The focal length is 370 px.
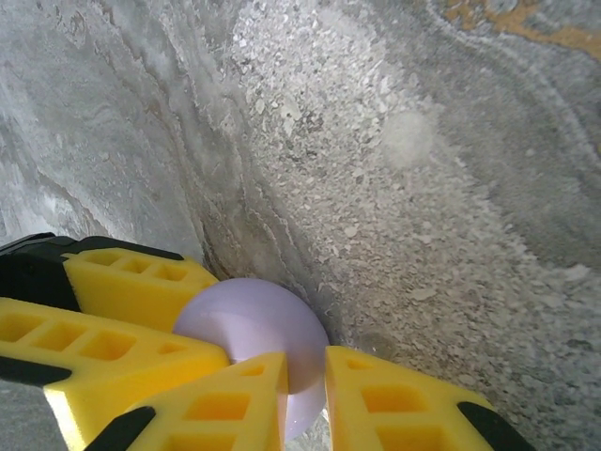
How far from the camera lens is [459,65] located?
0.222ft

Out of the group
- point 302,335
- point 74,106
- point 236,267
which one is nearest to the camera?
point 302,335

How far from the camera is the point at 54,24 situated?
0.212 m

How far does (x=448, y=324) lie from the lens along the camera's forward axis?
0.080 m

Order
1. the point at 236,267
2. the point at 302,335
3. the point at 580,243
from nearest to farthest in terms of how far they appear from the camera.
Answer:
the point at 580,243
the point at 302,335
the point at 236,267

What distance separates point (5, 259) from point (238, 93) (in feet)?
0.308

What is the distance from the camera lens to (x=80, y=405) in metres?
0.075

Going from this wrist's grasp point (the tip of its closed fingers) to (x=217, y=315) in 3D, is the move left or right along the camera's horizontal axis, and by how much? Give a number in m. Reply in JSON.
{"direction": "left", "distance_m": 0.024}

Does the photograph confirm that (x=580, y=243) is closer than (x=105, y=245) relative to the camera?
Yes

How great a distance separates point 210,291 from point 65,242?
0.222ft

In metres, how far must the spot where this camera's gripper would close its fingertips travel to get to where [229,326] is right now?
0.022

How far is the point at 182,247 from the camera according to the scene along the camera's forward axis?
0.159 m

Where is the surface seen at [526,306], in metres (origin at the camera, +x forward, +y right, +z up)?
(0.068, 0.042, -0.015)

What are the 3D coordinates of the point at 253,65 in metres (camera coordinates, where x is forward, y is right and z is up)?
(0.105, -0.014, 0.046)

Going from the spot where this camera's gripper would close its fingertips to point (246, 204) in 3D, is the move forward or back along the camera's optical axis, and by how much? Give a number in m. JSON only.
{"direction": "forward", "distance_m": 0.028}

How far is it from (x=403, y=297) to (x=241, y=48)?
0.273 feet

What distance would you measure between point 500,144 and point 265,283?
68 millimetres

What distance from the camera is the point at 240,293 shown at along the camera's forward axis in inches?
3.93

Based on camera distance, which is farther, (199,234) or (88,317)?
(199,234)

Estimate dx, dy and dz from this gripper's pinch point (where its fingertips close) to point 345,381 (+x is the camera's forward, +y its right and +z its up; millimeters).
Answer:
(-22, 7, 5)

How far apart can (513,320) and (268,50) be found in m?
0.089

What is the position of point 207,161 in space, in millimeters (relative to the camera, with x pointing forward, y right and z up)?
(132, -34, 23)

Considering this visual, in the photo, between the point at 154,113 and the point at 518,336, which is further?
the point at 154,113

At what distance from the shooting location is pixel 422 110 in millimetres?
74

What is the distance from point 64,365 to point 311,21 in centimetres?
9.8

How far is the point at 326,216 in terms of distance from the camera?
0.322 feet

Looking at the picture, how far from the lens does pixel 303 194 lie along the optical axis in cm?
10.2
